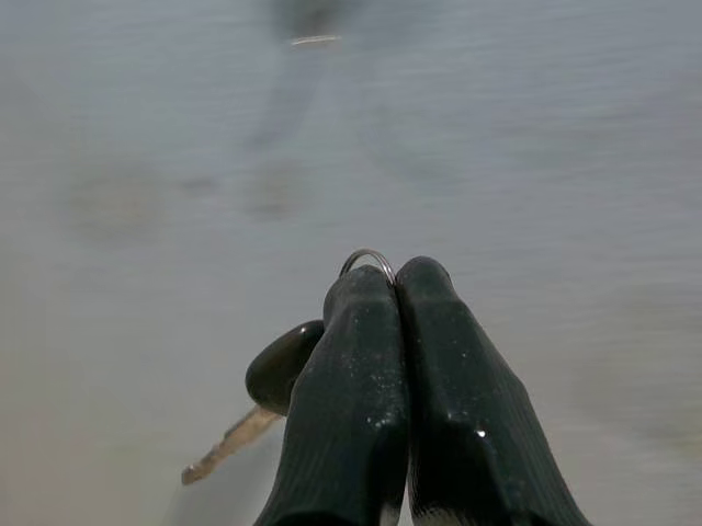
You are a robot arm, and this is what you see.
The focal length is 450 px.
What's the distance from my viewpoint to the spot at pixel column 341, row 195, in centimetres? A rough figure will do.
18 centimetres
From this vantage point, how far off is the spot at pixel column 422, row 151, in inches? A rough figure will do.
6 inches
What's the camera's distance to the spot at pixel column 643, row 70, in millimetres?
127 millimetres
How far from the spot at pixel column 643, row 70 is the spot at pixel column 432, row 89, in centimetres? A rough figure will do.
6 centimetres
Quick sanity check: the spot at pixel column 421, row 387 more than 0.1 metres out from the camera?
no
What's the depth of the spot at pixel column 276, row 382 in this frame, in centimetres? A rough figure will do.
10 centimetres
